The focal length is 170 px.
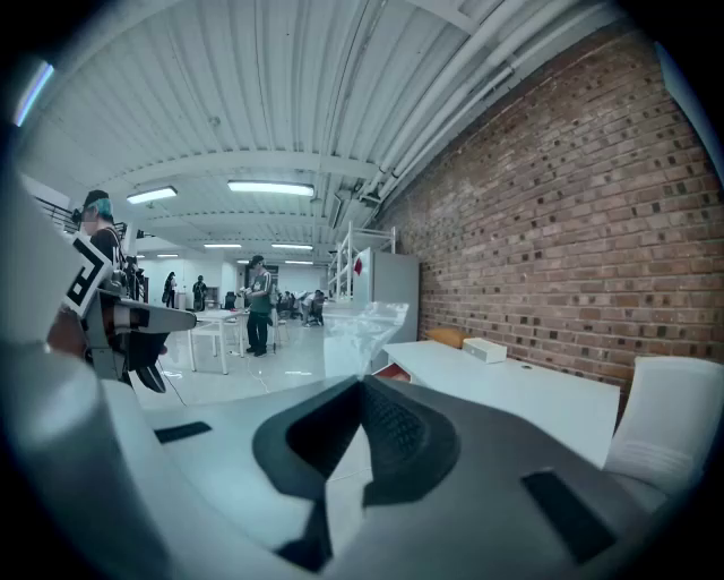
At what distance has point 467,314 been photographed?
1139 millimetres

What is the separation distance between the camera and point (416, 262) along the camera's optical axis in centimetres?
164.4

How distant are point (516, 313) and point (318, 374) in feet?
7.364

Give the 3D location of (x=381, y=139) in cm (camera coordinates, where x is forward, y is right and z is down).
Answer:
(165.4, 20.5, -181.0)

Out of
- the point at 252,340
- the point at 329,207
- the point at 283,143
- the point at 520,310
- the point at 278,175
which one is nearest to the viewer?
the point at 520,310

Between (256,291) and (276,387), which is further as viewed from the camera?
(256,291)

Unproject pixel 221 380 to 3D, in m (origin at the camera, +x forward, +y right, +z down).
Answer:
(1.562, -1.744, 1.091)

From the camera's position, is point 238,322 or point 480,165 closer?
point 480,165

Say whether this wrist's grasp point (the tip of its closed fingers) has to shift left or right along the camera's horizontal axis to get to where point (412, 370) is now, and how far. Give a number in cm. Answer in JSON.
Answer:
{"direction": "right", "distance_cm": 23.7}

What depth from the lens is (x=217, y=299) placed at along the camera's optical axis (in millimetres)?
4280

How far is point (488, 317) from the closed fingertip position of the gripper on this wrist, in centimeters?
119.7

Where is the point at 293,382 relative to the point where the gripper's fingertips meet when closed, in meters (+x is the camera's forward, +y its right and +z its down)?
(1.738, -0.862, 1.070)

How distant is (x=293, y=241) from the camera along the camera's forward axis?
4407 millimetres

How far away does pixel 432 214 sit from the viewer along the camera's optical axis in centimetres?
154.4

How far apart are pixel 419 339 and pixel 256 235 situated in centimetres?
467.1

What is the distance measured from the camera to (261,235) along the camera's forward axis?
4.062 m

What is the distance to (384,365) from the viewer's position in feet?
4.918

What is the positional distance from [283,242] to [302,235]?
1.888 feet

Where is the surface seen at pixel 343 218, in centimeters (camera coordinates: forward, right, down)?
(319.2, -42.2, -142.3)

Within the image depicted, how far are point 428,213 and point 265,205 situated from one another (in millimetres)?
3210

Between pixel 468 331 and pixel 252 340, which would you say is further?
pixel 252 340

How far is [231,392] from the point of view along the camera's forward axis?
1.397 m

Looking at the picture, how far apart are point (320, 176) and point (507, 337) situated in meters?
2.913

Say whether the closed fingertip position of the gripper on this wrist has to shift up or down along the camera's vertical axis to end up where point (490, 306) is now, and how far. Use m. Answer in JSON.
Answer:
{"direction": "down", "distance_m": 0.052}

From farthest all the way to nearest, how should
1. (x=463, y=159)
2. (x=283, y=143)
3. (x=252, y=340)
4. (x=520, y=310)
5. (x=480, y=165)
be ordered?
(x=252, y=340), (x=283, y=143), (x=463, y=159), (x=480, y=165), (x=520, y=310)

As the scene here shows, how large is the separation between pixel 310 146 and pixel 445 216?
183.4 cm

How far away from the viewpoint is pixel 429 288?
1588 millimetres
